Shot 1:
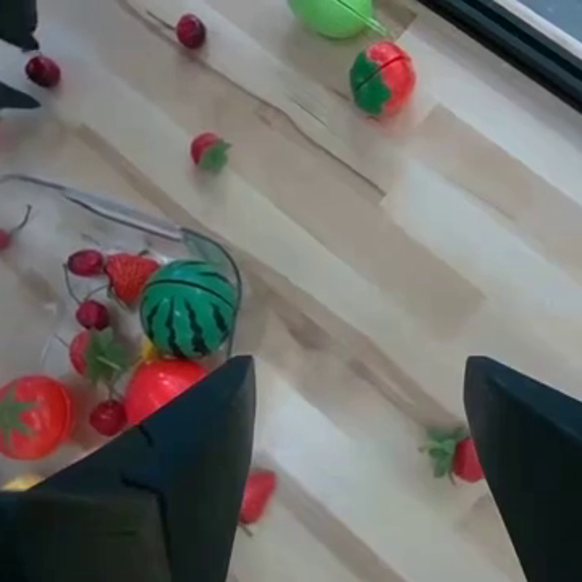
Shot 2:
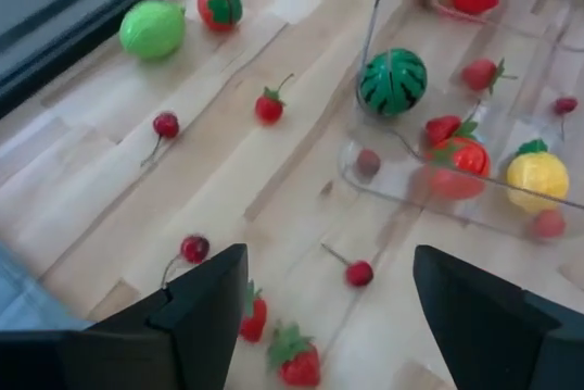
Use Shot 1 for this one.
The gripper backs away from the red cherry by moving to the right.
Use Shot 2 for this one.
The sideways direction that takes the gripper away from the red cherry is right.
